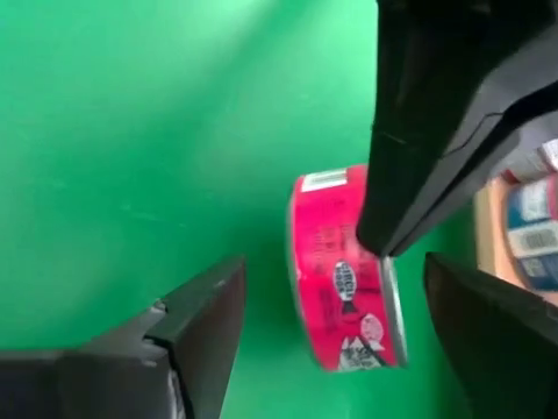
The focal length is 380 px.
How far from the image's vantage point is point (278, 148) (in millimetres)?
209

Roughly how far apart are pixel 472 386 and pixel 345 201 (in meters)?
0.071

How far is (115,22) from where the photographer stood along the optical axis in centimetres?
16.9

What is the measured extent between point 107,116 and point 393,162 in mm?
115

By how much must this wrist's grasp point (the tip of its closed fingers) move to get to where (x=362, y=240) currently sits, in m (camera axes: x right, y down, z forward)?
(0.012, -0.008, 0.016)

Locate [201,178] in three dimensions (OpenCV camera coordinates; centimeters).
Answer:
(-3.5, -1.4, 17.4)

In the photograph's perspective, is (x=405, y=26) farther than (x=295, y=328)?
No

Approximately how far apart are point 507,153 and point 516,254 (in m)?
0.172

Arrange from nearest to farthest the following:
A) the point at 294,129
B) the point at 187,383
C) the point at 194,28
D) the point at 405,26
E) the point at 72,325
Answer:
1. the point at 187,383
2. the point at 405,26
3. the point at 72,325
4. the point at 194,28
5. the point at 294,129

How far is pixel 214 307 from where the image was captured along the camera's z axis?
8.1 cm

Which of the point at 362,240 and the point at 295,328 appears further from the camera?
the point at 295,328

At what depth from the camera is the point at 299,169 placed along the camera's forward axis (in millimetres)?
215

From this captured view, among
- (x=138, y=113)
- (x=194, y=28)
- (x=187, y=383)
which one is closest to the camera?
(x=187, y=383)

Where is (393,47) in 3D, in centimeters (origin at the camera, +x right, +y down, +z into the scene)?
(3.4, -4.8, 11.1)

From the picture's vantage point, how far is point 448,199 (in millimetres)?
114

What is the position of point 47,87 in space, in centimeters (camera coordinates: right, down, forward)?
(-8.7, -4.6, 14.5)

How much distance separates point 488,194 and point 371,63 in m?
0.135

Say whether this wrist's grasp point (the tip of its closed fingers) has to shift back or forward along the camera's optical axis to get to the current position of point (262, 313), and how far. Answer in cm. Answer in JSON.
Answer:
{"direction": "forward", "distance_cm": 6.6}

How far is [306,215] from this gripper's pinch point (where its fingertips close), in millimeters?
32

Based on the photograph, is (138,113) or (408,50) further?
(138,113)

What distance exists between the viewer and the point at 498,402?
0.072 metres

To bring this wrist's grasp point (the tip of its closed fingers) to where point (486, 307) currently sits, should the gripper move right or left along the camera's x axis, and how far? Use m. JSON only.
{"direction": "right", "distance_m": 0.027}

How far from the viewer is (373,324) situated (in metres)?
0.127

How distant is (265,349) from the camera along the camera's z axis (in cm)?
17.1

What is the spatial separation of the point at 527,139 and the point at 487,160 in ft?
0.044

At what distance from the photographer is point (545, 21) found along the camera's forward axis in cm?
7.5

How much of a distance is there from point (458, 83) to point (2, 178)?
143mm
